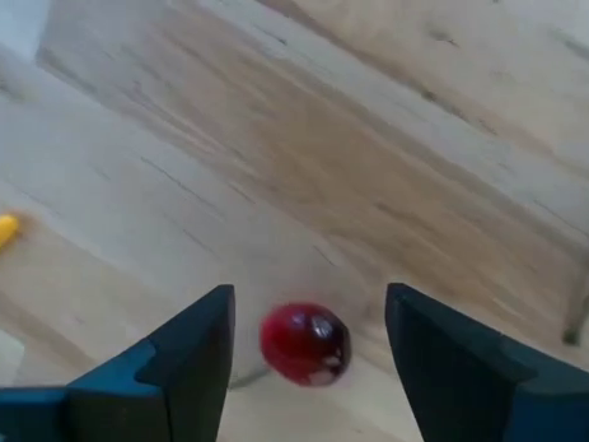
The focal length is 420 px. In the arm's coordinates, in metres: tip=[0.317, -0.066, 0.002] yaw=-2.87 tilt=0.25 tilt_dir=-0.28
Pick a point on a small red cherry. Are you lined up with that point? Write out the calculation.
Small red cherry: pixel (304, 343)
Going straight down, the gripper lands at: (318, 295)
Error right in the picture ≈ -0.002 m
Error up in the picture ≈ -0.011 m
Picture right, in the arm's axes = (cos(yaw), sin(yaw)) = (cos(-2.87), sin(-2.87)) = (-0.963, -0.268)
Picture up, in the arm's axes = (-sin(yaw), cos(yaw)) = (0.268, -0.963)
Move = error right × picture right + error up × picture up = -0.002 × (-0.963, -0.268) + (-0.011) × (0.268, -0.963) = (-0.001, 0.011) m
Target = tip + move = (0.317, -0.066) + (-0.001, 0.011) = (0.316, -0.055) m
Distance to move = √((-0.001)² + 0.011²) = 0.011 m
Lined up (within 0.02 m)? 0.011 < 0.02, so yes
